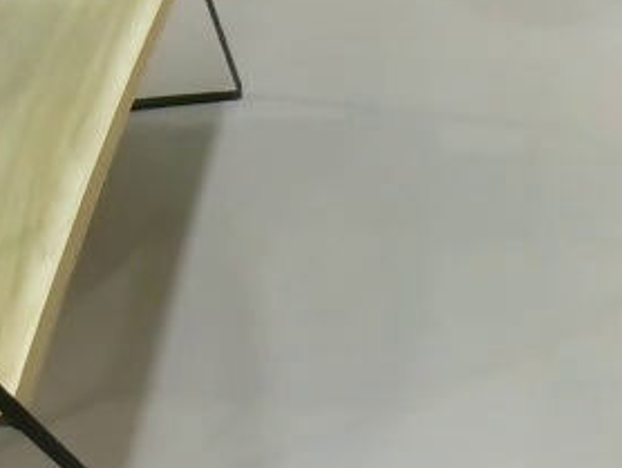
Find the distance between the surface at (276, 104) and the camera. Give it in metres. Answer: ~0.718 m.
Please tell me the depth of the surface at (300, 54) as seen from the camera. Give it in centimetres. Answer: ~75.8 cm.
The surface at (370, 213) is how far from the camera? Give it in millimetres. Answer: ~615 mm.
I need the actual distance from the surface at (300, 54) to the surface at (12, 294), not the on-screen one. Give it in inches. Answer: ~16.7 in.
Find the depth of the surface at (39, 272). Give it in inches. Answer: ~16.6 in.
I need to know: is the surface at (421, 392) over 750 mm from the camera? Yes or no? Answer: No.
